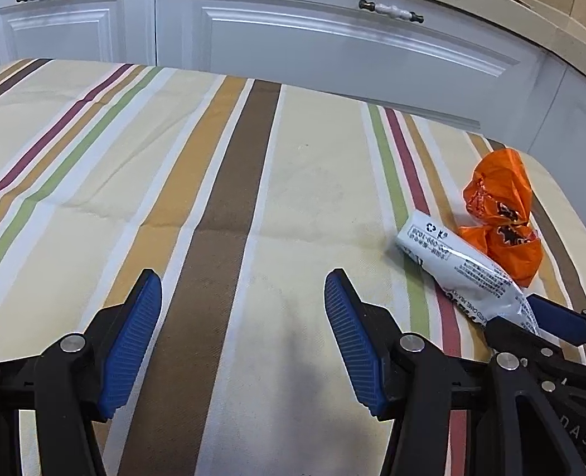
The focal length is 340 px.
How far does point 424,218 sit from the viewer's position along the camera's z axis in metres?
0.195

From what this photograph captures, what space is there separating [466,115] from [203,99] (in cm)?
59.5

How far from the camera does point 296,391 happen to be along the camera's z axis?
0.145 m

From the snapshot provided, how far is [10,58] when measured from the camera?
0.419 metres

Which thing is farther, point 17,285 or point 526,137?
point 526,137

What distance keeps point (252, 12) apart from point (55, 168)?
0.421 metres

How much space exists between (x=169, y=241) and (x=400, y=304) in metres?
0.135

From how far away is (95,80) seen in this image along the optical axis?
0.985 feet

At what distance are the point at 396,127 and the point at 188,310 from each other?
0.894 feet

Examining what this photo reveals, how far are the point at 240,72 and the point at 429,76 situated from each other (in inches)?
14.12

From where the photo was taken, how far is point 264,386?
0.144m

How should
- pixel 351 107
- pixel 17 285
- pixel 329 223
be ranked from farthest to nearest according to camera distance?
1. pixel 351 107
2. pixel 329 223
3. pixel 17 285

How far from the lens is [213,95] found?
1.010 feet

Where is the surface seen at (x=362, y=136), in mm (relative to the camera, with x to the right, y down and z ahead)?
(65, -90, 301)

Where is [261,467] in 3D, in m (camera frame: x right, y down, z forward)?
(-0.009, 0.096, 0.119)

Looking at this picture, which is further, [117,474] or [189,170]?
[189,170]

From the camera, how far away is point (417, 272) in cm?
20.3

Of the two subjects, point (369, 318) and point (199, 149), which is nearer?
point (369, 318)

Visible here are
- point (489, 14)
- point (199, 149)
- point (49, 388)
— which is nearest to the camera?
point (49, 388)

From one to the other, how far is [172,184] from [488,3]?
2.034 ft

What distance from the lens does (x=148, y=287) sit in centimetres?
10.7

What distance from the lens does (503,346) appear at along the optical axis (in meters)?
0.158

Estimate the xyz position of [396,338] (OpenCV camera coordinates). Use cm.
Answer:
(2.8, 2.7, 8.5)
